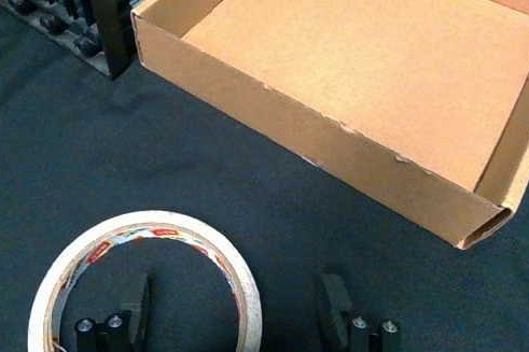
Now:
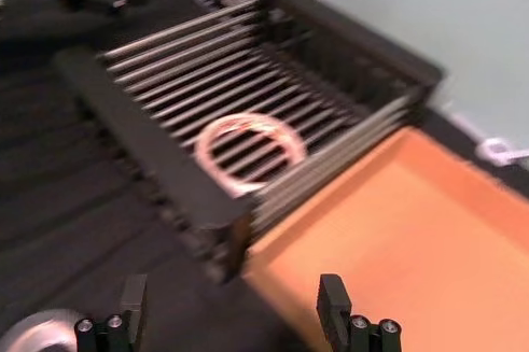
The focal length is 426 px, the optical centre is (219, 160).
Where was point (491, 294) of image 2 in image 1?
[427, 35]
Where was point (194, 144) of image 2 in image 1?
out of view
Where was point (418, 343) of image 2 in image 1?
[350, 93]
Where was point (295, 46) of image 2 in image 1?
out of view
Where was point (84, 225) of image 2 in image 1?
out of view
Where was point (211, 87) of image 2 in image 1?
out of view
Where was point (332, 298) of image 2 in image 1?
on the gripper
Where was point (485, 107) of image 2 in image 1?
out of view
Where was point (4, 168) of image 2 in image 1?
out of view
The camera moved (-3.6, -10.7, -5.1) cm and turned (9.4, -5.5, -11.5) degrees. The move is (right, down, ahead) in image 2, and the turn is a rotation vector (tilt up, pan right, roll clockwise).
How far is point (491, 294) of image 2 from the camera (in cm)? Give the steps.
In image 1: (427, 35)
Lens distortion: small
With the camera's turn undone = (427, 35) rotated by (-9.4, 5.5, 11.5) degrees = (488, 152)
Parallax in y = 152 - 294 = -142 px
Pixels from centre = 152 - 160 = -8 px
Depth = (focal length * move down - pixels from centre * move ahead) / parallax = (426 * (-10.7) - (-8) * (-5.1)) / (-142) = (-4558.2 - 40.8) / (-142) = -4599 / (-142) = 32.4 cm
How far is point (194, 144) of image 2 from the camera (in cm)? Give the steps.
In image 1: out of view, so can't triangulate
Estimated depth ~ 39.4 cm
